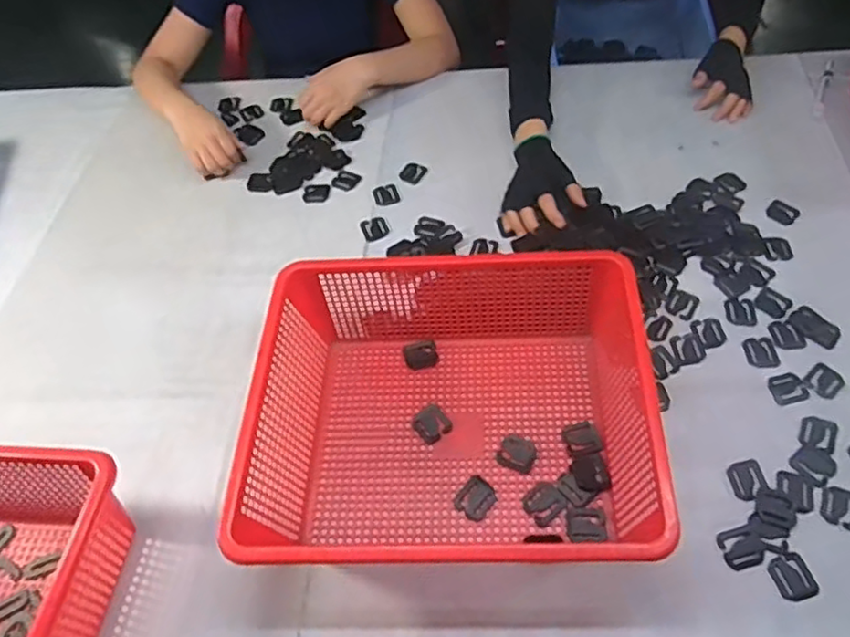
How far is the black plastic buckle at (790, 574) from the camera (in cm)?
58.8
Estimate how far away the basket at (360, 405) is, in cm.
64.2
